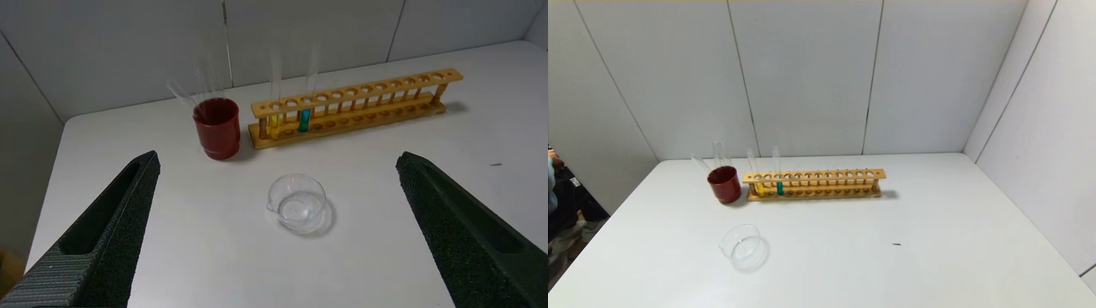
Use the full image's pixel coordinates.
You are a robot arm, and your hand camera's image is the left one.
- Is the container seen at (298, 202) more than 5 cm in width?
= Yes.
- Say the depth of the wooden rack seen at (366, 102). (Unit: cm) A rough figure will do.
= 60
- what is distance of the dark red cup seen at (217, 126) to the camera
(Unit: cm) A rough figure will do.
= 51
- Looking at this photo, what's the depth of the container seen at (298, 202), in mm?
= 503
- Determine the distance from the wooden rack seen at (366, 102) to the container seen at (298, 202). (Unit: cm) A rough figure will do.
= 26
